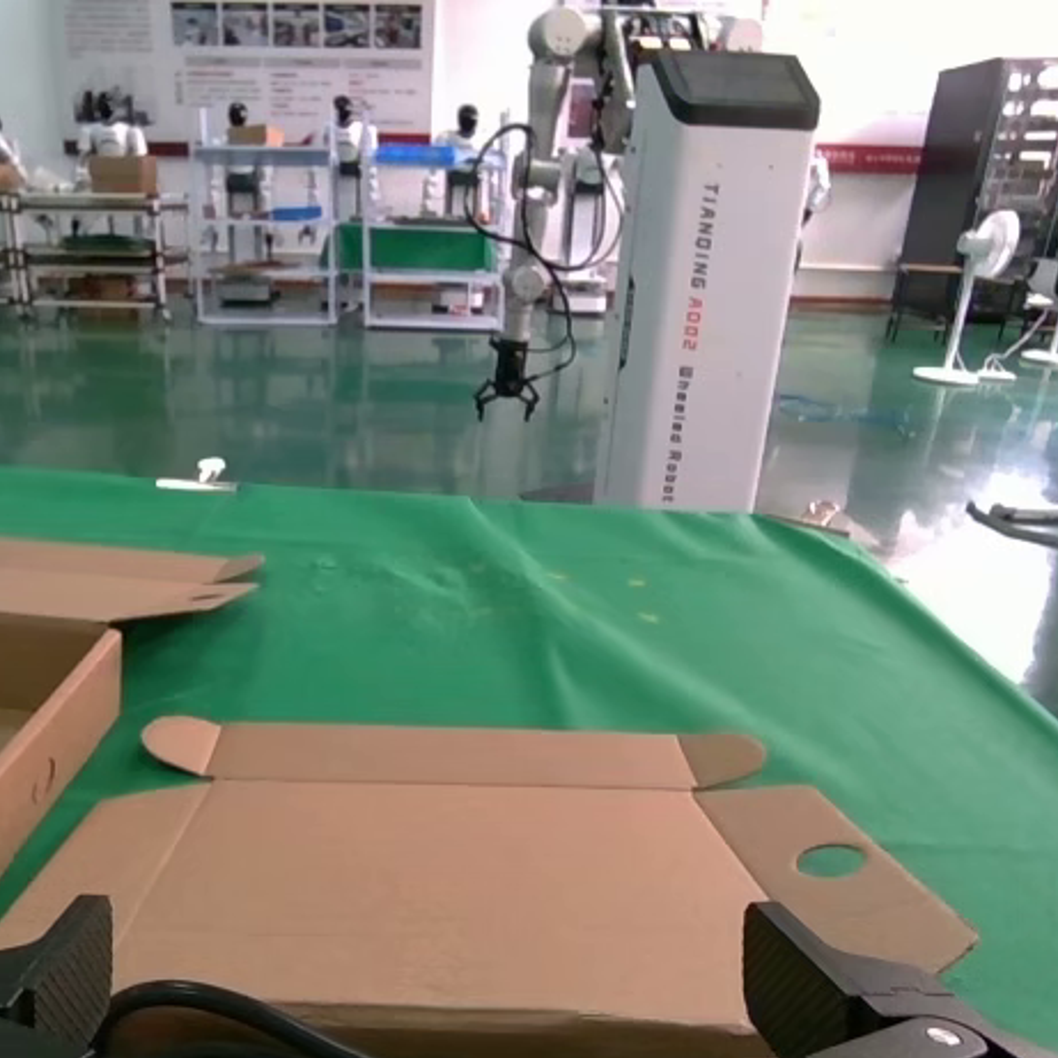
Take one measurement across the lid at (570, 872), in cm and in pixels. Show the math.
True span ≈ 34.4 cm
Opposite edges: (69, 836), (939, 900)
Span in the image = √((939 − 69)² + (900 − 836)²) = 872 px
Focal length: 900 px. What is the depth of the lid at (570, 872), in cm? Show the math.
Distance = focal length × true span ÷ span in the image = 900 × 34.4 ÷ 872 = 35.5 cm
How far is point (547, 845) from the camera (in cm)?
36.2
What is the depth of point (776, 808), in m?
0.391
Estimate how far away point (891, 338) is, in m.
5.016
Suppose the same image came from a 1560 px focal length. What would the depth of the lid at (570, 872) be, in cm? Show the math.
Distance = focal length × true span ÷ span in the image = 1560 × 34.4 ÷ 872 = 61.5 cm
